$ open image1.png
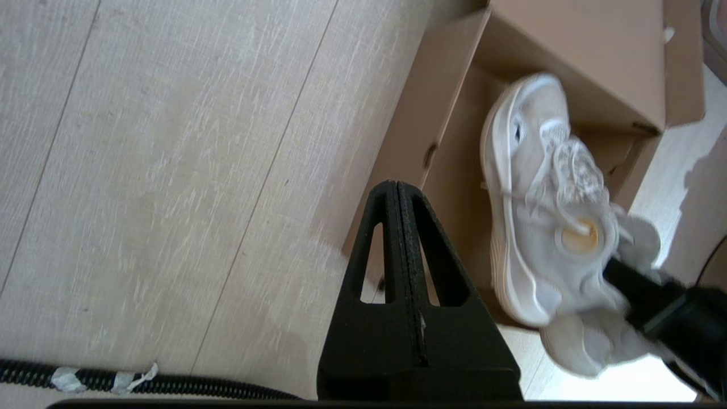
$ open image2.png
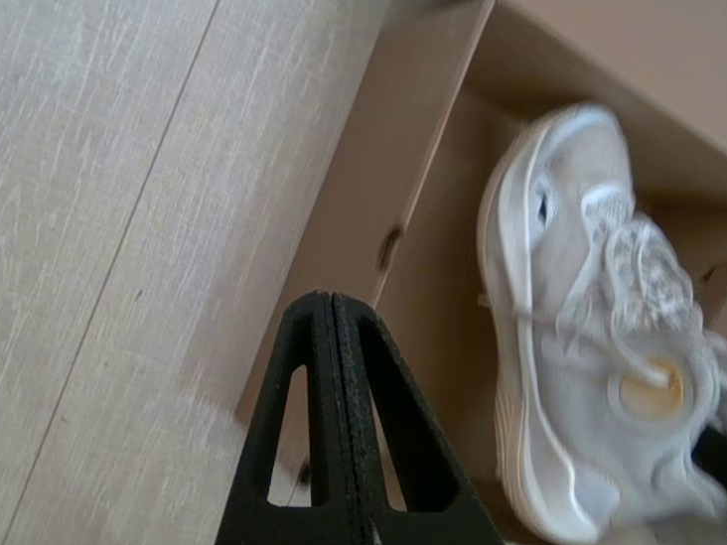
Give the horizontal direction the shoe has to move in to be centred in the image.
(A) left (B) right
A
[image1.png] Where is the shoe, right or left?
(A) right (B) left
A
